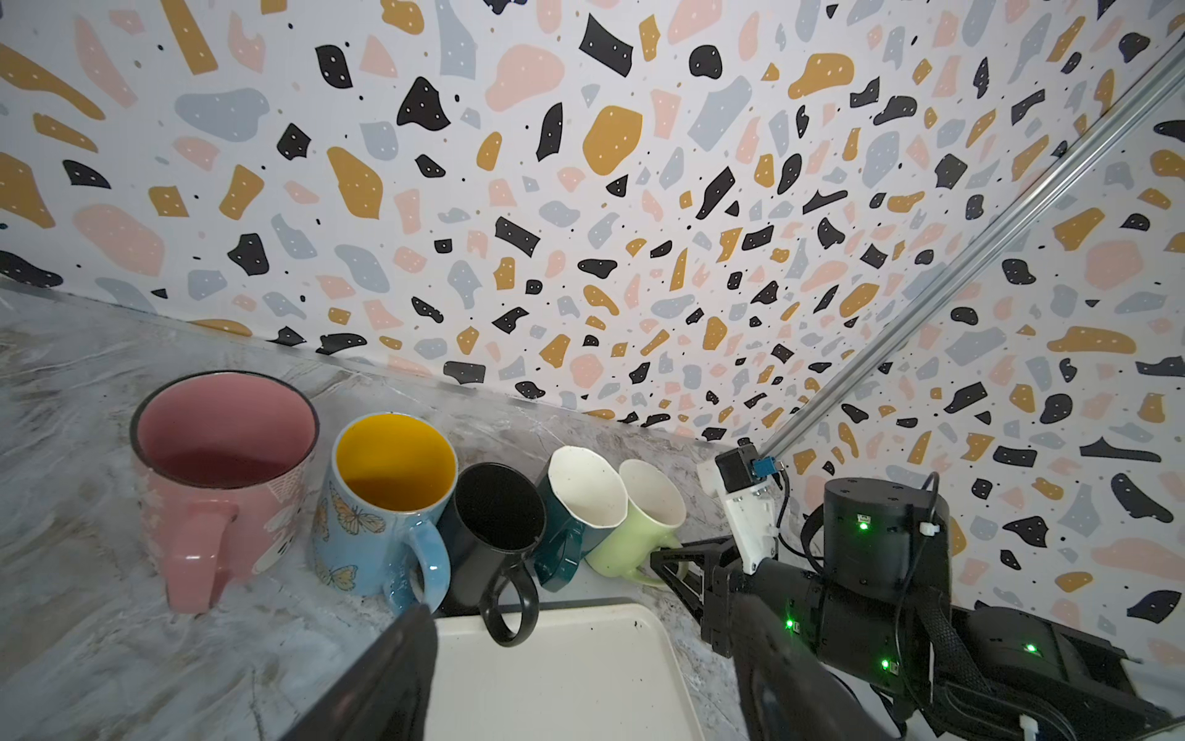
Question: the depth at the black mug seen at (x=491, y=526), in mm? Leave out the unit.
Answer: 387

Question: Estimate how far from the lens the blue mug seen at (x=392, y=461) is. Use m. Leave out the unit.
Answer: 0.333

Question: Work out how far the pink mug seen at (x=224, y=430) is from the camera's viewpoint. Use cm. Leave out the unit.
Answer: 28.0

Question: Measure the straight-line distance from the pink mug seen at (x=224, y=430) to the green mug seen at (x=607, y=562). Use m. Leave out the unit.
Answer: 0.340

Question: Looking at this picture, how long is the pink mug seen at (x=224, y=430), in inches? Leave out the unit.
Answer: 5.3

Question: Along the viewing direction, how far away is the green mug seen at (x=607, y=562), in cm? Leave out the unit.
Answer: 43.6

